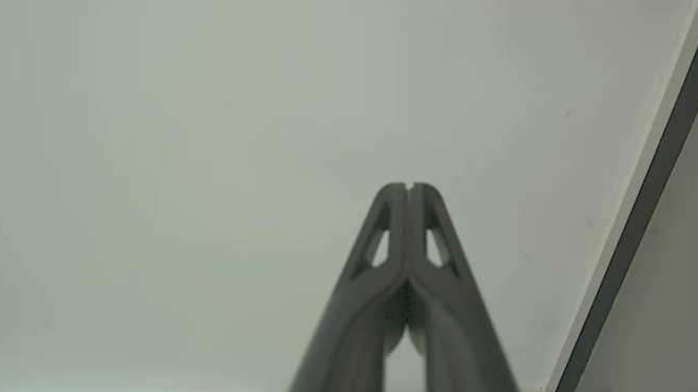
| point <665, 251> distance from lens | 0.761 m |
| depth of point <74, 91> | 0.719 m |
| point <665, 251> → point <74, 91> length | 0.893 m |
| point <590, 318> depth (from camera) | 0.940 m |
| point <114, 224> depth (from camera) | 0.853 m |
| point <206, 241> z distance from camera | 0.869 m |
